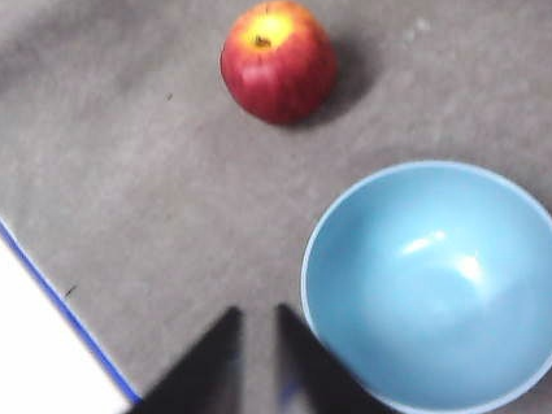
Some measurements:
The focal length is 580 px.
Q1. Which lies at the greater depth: pixel (x=88, y=248) or pixel (x=8, y=53)?
A1. Pixel (x=8, y=53) is the farther one.

Q2. Please estimate how far pixel (x=88, y=248) lies from pixel (x=248, y=327).
A2. I'd say 0.132 m.

Q3. How long would a straight line from pixel (x=507, y=51) to pixel (x=1, y=191) be?
A3. Best guess: 0.374 m.

Q4. pixel (x=507, y=51) vs pixel (x=227, y=325), which is further away
A4. Farther: pixel (x=507, y=51)

Q5. Report the depth value at pixel (x=1, y=191).
A5. Approximately 0.445 m.

Q6. Let me know the depth of pixel (x=295, y=42).
A6. It's roughly 0.348 m from the lens.

